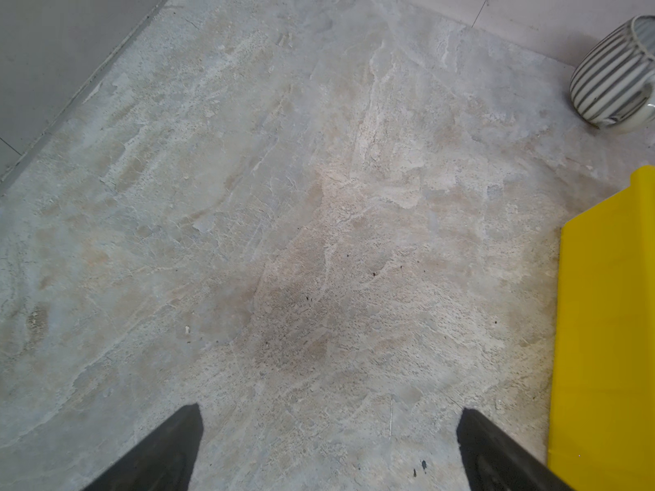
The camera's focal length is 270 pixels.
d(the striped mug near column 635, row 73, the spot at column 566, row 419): 31 centimetres.
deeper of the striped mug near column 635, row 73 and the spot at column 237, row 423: The striped mug near column 635, row 73.
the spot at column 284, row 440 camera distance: 17 centimetres.
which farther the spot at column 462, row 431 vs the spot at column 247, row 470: The spot at column 247, row 470.
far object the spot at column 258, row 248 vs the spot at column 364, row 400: The spot at column 258, row 248.
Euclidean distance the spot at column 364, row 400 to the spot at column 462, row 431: 11 centimetres.
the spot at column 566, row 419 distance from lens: 18 centimetres.
